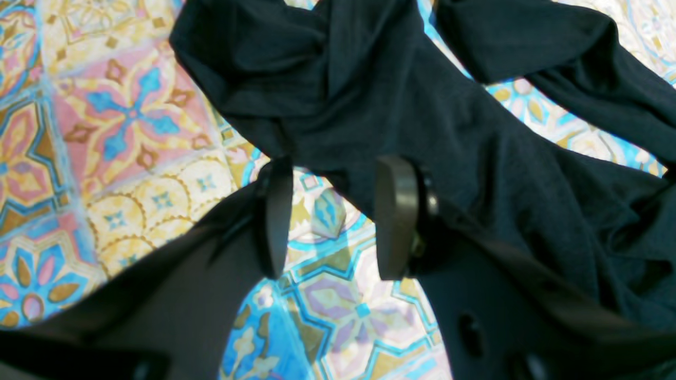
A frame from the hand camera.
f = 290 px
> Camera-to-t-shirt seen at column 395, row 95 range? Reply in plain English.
The depth is 0.207 meters.
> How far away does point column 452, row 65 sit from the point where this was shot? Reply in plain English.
0.216 meters.
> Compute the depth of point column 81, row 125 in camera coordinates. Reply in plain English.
About 0.182 meters from the camera.
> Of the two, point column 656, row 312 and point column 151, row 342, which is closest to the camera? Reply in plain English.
Point column 151, row 342, it seems.
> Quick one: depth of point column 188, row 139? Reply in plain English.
It's roughly 0.187 meters from the lens.
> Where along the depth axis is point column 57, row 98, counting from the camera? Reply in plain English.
It's 0.183 meters away.
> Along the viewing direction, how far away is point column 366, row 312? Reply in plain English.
0.181 meters, roughly.
